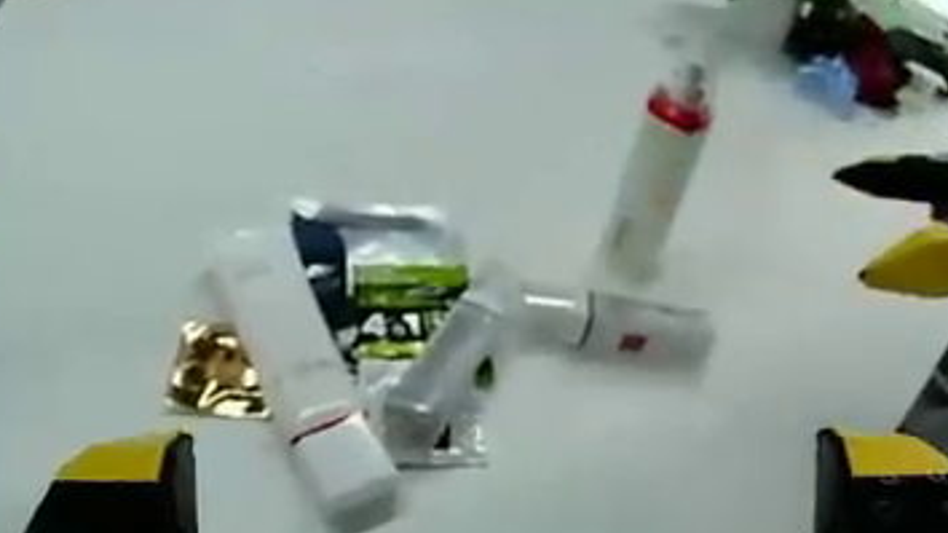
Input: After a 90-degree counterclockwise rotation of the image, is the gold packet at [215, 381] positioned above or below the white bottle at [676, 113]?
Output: below
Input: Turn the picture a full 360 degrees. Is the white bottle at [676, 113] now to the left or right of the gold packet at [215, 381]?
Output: right
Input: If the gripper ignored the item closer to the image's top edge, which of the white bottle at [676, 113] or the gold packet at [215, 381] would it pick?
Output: the gold packet
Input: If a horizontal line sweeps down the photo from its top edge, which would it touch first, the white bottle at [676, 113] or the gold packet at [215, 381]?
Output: the white bottle
